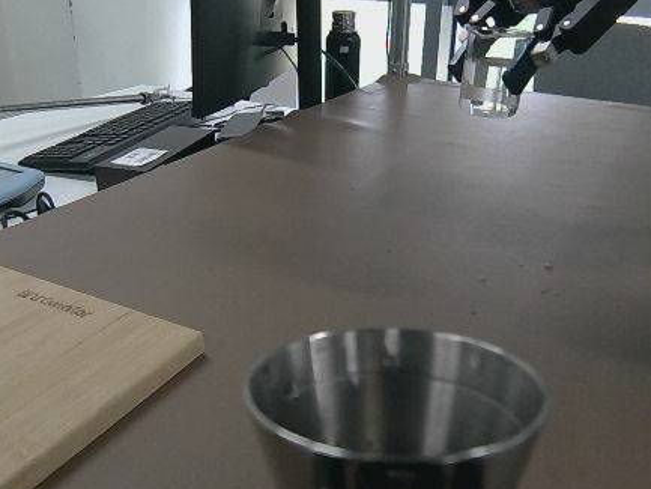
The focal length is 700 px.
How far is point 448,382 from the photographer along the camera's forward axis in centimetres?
12.7

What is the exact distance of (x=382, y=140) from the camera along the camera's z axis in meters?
0.996

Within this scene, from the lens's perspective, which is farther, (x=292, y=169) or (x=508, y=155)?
(x=508, y=155)

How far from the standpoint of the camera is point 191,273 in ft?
1.989

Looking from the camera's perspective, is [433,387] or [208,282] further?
[208,282]

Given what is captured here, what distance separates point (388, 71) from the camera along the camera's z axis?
143.3 centimetres

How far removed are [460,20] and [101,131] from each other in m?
0.892

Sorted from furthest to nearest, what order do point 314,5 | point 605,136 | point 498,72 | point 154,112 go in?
point 154,112, point 314,5, point 605,136, point 498,72

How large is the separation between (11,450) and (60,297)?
0.172 m

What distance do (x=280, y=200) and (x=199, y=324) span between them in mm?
269

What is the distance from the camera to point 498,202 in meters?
0.777

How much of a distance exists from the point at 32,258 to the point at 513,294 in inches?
16.65

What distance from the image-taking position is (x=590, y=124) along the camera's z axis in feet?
3.597

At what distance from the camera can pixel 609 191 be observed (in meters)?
0.814

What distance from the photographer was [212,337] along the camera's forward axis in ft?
1.683

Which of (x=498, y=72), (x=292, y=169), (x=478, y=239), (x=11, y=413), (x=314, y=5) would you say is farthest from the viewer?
(x=314, y=5)

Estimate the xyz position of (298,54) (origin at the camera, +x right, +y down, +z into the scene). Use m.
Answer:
(-0.045, -0.317, 1.170)

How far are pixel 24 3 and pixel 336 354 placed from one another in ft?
8.278

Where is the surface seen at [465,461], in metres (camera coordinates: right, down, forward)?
(0.020, 0.030, 0.098)

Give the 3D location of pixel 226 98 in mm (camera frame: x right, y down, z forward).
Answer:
(-146, -214, 1028)

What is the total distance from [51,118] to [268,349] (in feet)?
3.718

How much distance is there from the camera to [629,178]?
861mm

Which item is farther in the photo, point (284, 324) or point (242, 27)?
point (242, 27)
